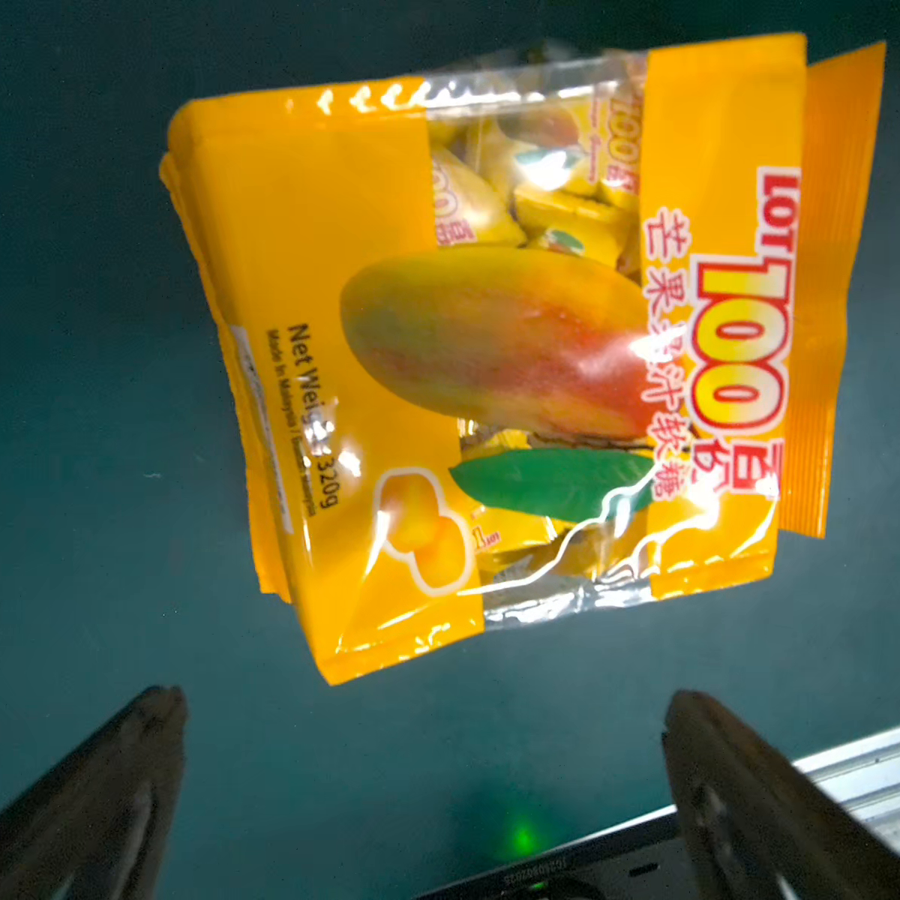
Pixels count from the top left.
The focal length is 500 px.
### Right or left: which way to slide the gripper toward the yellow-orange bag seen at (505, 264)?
Right

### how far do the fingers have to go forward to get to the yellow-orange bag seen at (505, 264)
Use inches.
2.3 inches

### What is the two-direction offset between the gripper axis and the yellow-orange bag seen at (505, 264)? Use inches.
0.7 inches to the right, then 2.7 inches up

